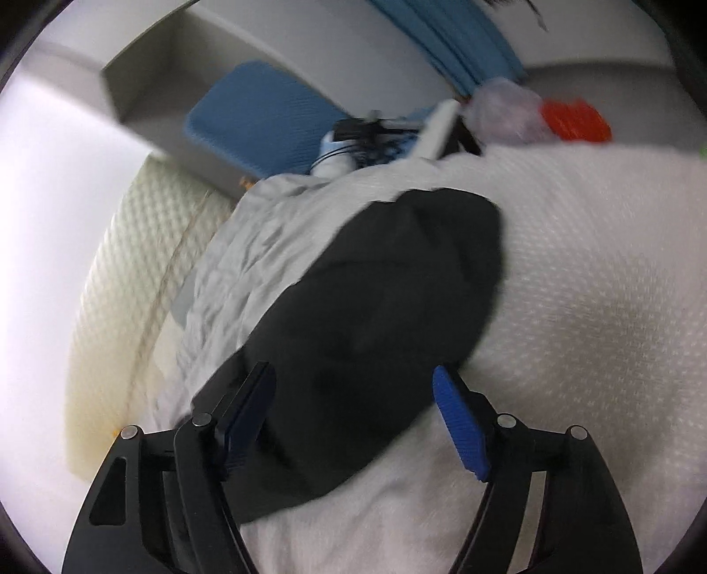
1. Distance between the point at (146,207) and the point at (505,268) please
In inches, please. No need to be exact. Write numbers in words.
Forty-five inches.
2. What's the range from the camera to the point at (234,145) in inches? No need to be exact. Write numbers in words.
Twenty-four inches.
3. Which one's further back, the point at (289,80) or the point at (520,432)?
The point at (289,80).
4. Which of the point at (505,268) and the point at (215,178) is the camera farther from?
The point at (215,178).
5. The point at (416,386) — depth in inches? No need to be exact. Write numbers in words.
Five inches.
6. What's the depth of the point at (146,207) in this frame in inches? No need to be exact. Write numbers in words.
Thirty-one inches.
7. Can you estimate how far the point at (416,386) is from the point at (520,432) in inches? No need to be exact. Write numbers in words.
Three inches.
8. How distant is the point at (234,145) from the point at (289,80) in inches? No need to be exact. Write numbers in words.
Twelve inches.
